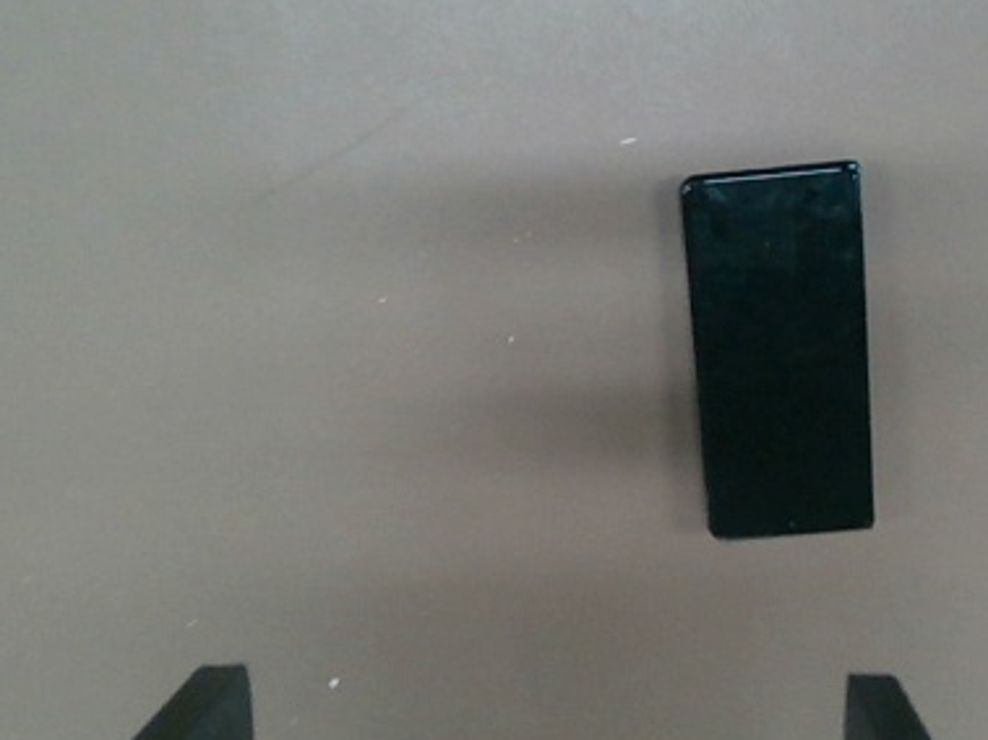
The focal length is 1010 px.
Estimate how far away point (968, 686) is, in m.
0.465
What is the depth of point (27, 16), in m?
0.385
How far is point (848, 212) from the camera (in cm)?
39.8
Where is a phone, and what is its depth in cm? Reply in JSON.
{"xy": [778, 261], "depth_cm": 40.3}
